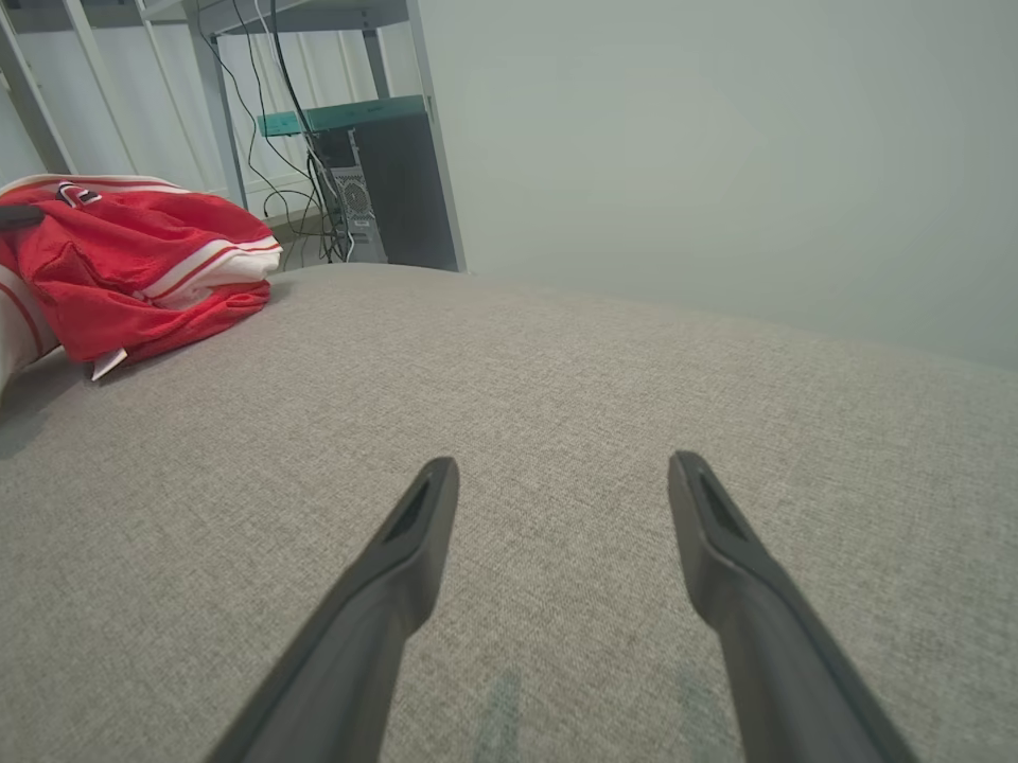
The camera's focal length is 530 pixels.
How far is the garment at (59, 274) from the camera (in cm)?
33.7
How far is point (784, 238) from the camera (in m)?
0.558
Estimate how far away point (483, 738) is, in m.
0.122
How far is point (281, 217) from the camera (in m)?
2.341
